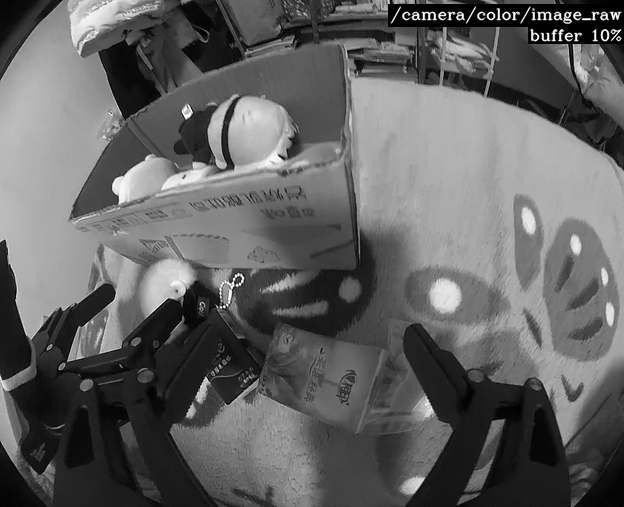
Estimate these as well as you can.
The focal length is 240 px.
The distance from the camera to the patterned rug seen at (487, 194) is 7.0 inches.
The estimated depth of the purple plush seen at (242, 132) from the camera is 6.2 inches.
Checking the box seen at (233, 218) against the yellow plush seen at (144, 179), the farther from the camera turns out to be the yellow plush.
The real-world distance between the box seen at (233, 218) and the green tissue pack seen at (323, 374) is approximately 3.9 inches.
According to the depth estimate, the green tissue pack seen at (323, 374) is 5.1 inches from the camera.
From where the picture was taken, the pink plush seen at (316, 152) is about 5.5 inches away.
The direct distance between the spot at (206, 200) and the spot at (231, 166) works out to 3.9 inches.
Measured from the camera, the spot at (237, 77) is 6.3 inches away.
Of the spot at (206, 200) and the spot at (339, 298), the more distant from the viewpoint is the spot at (339, 298).
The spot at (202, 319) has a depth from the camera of 6.9 inches.
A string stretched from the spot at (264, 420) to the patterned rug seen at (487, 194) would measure 11.0 inches.
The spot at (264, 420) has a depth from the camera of 6.2 inches.
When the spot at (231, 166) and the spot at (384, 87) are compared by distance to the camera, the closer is the spot at (231, 166).
